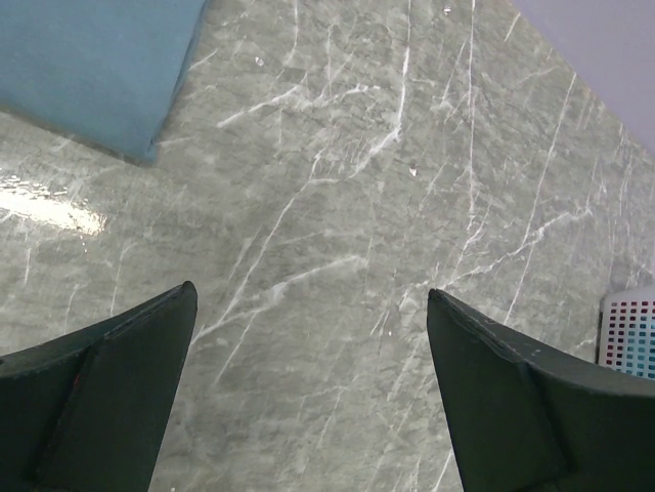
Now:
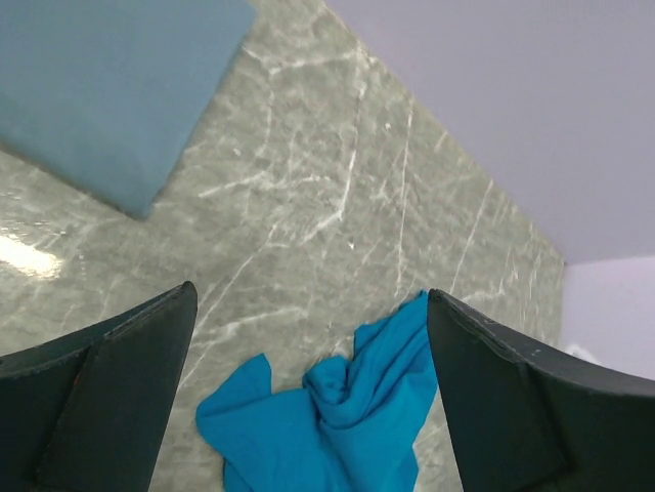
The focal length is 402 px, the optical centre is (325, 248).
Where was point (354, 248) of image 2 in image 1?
[417, 175]
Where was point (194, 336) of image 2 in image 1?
[234, 306]
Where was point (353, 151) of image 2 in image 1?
[406, 48]
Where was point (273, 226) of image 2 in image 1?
[316, 156]
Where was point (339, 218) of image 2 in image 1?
[395, 139]
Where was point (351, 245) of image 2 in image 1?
[413, 172]
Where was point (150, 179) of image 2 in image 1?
[147, 108]
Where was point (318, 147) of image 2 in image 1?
[362, 46]
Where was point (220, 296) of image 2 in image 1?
[260, 253]
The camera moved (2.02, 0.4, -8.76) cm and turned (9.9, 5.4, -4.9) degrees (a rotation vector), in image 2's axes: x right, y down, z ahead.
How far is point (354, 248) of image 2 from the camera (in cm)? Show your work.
Match in image 1: (417, 175)
Lens distortion: small
With the camera's turn undone = (417, 175) rotated by (-9.9, -5.4, 4.9) degrees = (380, 252)
Parallax in x = 380 − 354 = 26 px
Pixels from centre = 380 − 325 = 55 px
Depth = (focal length × move right − pixels from centre × move ahead) / parallax = (402 × 2.02 − 55 × (-8.76)) / 26 = (812.04 − (-481.8)) / 26 = 1293.84 / 26 = 49.8 cm
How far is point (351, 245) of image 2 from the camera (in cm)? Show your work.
Match in image 1: (413, 172)
Lens distortion: small
With the camera's turn undone = (413, 172) rotated by (-9.9, -5.4, 4.9) degrees = (376, 249)
Parallax in x = 376 − 351 = 25 px
Pixels from centre = 376 − 325 = 51 px
Depth = (focal length × move right − pixels from centre × move ahead) / parallax = (402 × 2.02 − 51 × (-8.76)) / 25 = (812.04 − (-446.76)) / 25 = 1258.8 / 25 = 50.4 cm
